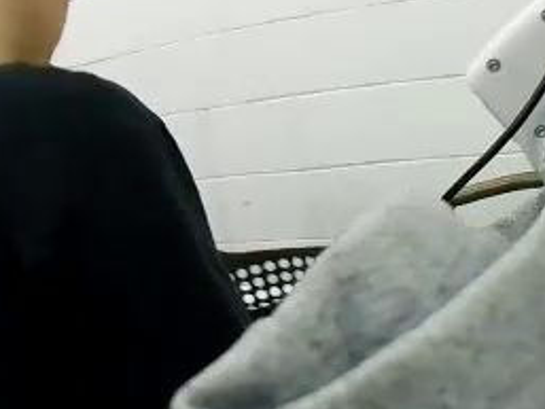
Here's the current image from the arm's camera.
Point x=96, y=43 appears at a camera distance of 206 centimeters.
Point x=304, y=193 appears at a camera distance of 187 centimeters.
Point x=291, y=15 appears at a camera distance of 177 centimeters.
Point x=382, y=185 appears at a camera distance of 176 centimeters.
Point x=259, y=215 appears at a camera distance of 194 centimeters.
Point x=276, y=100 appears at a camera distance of 184 centimeters.
